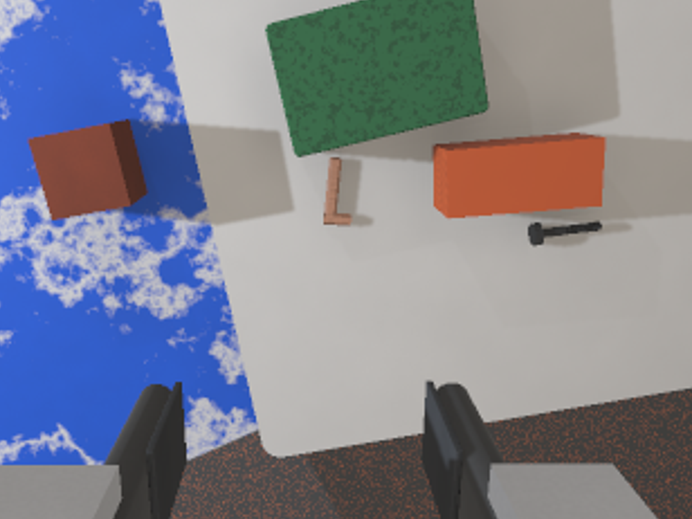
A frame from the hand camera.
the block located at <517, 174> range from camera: 38.2 cm
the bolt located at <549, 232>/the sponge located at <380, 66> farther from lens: The bolt
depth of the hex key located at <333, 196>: 41.0 cm
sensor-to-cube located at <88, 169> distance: 35.7 cm
